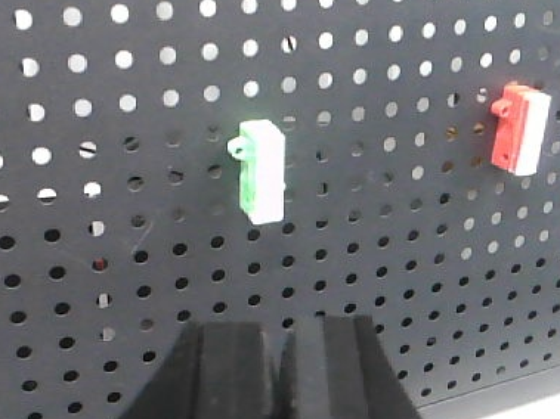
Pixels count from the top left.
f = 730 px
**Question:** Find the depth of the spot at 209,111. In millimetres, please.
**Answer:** 278 millimetres

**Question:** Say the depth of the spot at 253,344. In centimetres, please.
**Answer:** 10.3 centimetres

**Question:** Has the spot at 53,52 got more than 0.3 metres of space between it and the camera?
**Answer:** no

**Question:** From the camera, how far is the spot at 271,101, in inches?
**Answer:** 11.3 inches

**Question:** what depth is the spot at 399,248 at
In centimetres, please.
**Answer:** 33.9 centimetres

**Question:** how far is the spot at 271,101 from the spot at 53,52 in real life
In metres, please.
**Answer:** 0.084 metres

